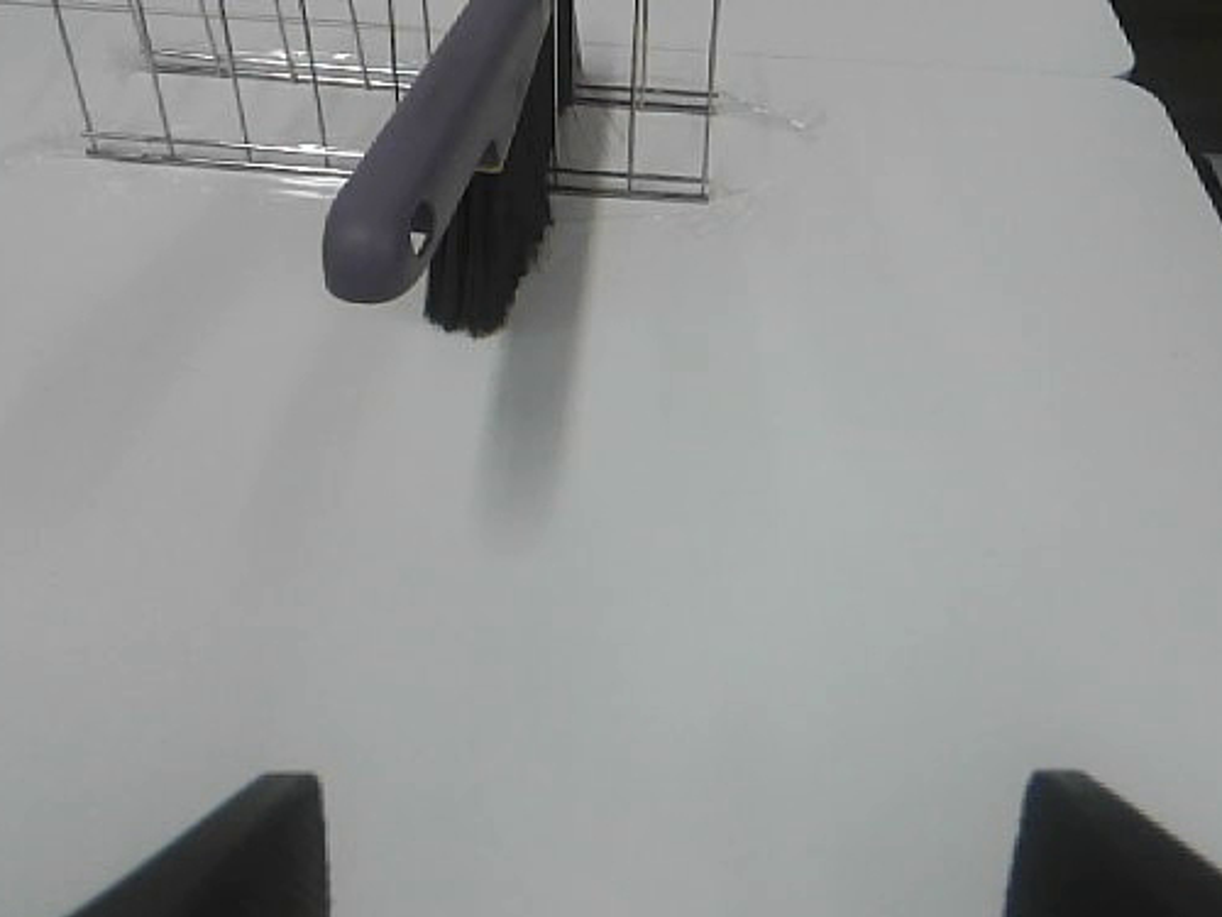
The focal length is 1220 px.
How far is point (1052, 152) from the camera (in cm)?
65.4
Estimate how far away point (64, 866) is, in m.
0.359
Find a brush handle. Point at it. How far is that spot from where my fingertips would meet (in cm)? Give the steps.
Where the fingertips would meet: pixel (672, 862), depth ≈ 12.0 cm
Brush handle: pixel (450, 128), depth ≈ 39.4 cm
Forward = object depth - fingertip depth = 39.4 - 12.0 = 27.4 cm
Right of the fingertips ≈ -7.0 cm
Down from the fingertips ≈ -16.5 cm
Distance = √(forward² + right² + down²) = √(27.4² + (-7.0)² + (-16.5)²) = 32.7 cm
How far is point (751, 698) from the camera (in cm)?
41.5
